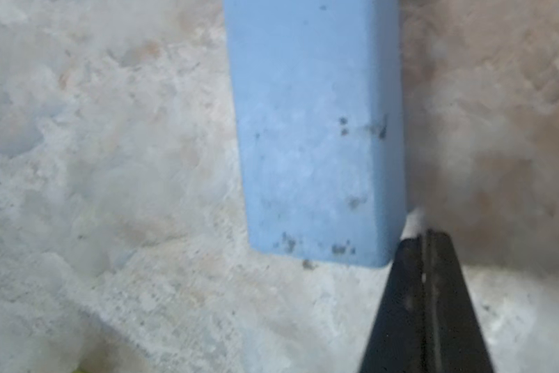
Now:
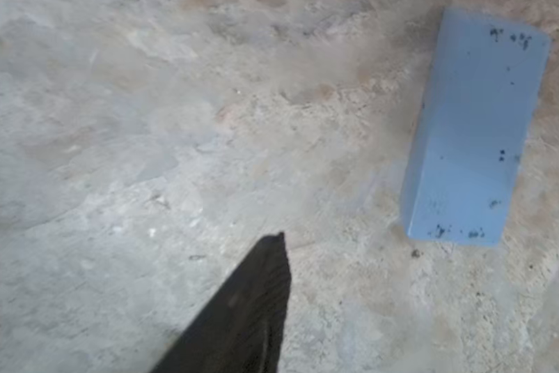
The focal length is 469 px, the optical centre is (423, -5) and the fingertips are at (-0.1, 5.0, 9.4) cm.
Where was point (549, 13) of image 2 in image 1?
out of view
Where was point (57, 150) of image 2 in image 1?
out of view
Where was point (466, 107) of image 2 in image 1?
[268, 56]
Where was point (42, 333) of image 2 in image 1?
out of view
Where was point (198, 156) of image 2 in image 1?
[56, 128]
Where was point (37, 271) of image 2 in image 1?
out of view
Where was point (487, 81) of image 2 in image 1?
[283, 10]
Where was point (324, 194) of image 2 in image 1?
[182, 177]
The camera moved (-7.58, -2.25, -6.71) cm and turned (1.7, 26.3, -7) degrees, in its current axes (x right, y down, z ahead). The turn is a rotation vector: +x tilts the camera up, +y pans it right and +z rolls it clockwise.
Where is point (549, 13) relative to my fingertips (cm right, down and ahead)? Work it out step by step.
Match in image 1: out of view, so can't triangulate
Estimated depth ≈ 14.7 cm
Right of the camera = (x − centre x) × depth ÷ focal length = (549 − 423) × 14.7 ÷ 469 = 3.9 cm
Down from the camera = (y − centre y) × depth ÷ focal length = (13 − (-5)) × 14.7 ÷ 469 = 0.6 cm
From the fingertips = (right, down, depth) − fingertips = (3.9, 0.6, 14.7) − (-0.1, 5.0, 9.4) = (4.0, -4.4, 5.3) cm
Between the fingers? no
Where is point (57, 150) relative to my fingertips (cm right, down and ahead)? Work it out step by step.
Match in image 1: out of view, so can't triangulate
Estimated depth ≈ 12.3 cm
Right of the camera ≈ -9.6 cm
Down from the camera ≈ 3.7 cm
From the fingertips = (right, down, depth) − fingertips = (-9.6, 3.7, 12.3) − (-0.1, 5.0, 9.4) = (-9.5, -1.3, 2.9) cm
Between the fingers? no
